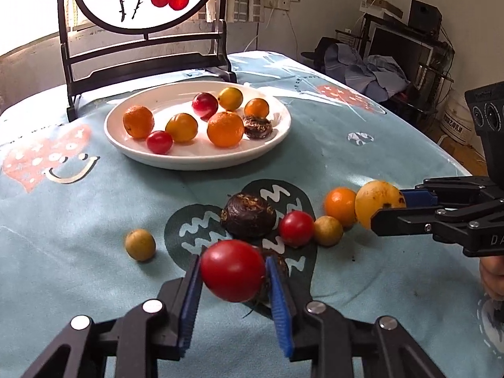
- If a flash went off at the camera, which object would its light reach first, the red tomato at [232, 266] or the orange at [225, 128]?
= the red tomato
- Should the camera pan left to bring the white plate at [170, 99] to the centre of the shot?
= yes
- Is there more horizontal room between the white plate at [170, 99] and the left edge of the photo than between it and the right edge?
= no
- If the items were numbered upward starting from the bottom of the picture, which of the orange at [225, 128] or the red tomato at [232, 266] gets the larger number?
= the orange
